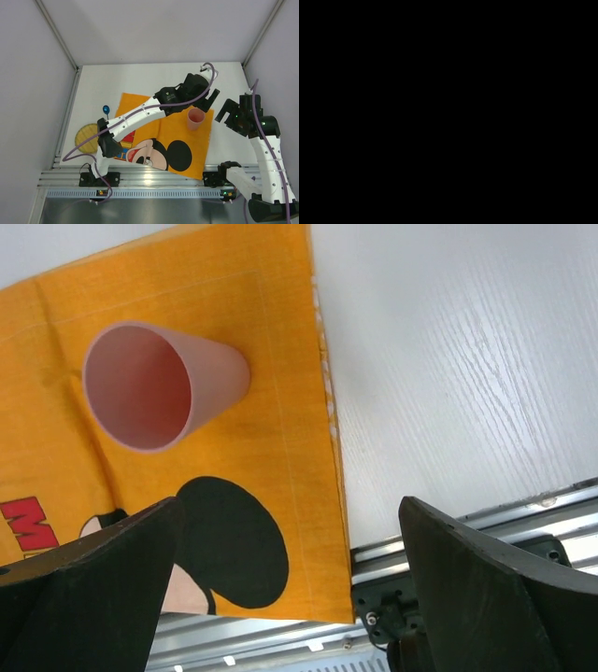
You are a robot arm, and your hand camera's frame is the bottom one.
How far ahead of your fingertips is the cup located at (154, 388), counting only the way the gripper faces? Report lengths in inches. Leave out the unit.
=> 6.1
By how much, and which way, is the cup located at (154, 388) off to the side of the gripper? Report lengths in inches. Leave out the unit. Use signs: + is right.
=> -4.6
